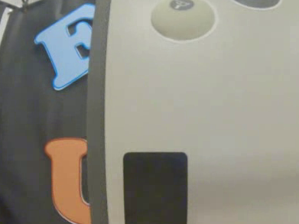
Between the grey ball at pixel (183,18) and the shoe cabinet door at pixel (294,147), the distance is 5 in.
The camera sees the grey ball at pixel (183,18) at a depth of 7 in.
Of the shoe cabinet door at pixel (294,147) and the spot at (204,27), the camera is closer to the shoe cabinet door at pixel (294,147).
